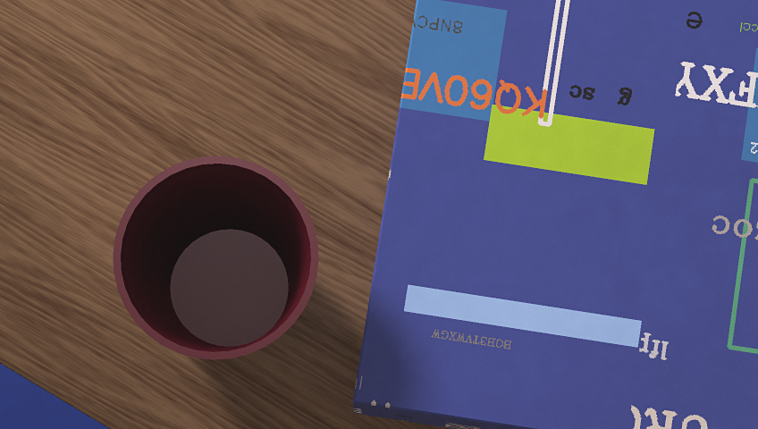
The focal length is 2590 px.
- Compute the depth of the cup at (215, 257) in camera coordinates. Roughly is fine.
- About 110 cm
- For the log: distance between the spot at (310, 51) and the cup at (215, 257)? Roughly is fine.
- About 10 cm
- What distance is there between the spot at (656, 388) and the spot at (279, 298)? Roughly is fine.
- About 17 cm
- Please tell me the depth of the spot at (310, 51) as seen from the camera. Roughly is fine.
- About 111 cm
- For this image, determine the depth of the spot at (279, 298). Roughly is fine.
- About 109 cm
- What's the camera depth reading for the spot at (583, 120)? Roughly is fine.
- About 105 cm
